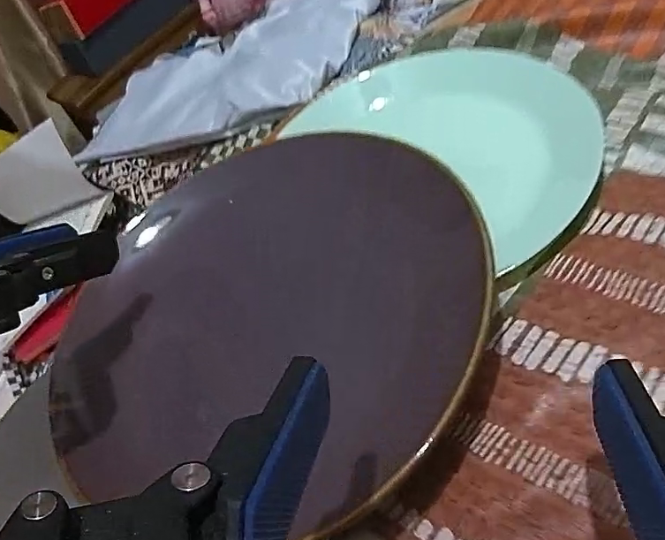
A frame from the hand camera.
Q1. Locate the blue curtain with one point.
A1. not in frame

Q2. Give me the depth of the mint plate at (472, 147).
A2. about 266mm

